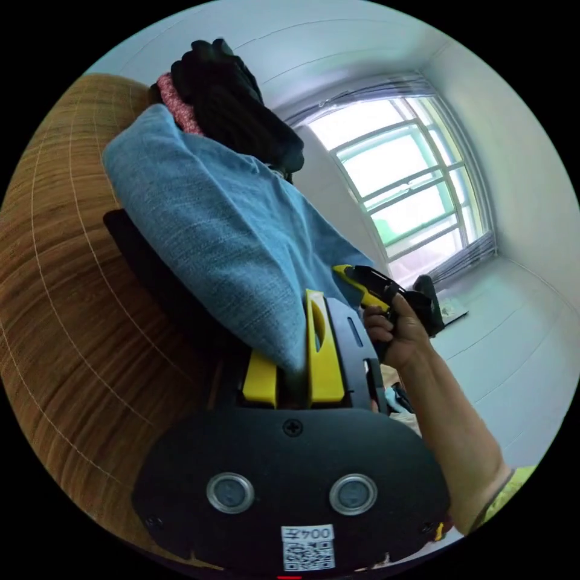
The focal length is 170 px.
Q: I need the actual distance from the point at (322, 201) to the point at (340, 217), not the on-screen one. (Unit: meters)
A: 0.361 meters
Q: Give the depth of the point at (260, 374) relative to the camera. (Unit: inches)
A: I'd say 2.7 inches.
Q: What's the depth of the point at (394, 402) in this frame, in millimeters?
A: Depth: 756 millimeters.
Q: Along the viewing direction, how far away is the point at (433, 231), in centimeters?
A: Roughly 227.5 centimeters from the viewpoint.
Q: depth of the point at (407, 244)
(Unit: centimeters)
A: That's 250.4 centimeters.
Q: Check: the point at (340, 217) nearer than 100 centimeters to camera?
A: no
